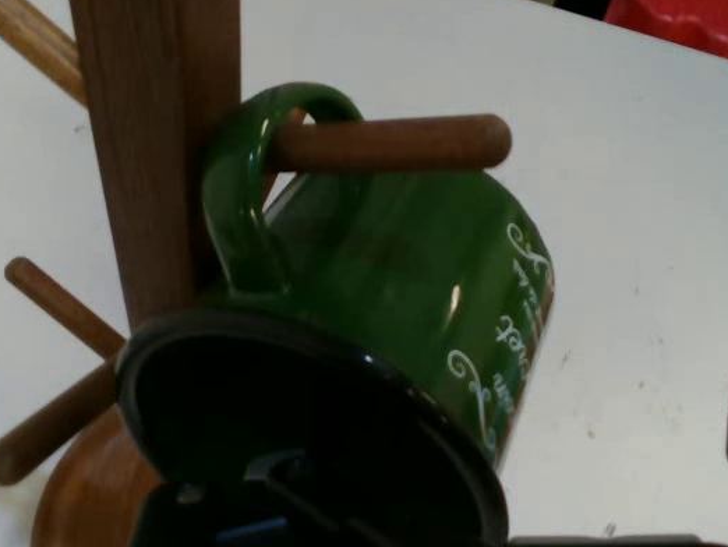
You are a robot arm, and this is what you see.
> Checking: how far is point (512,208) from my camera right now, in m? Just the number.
0.196
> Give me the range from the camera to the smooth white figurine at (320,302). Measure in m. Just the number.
not in view
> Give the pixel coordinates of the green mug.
(412,271)
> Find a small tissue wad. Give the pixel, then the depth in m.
not in the image
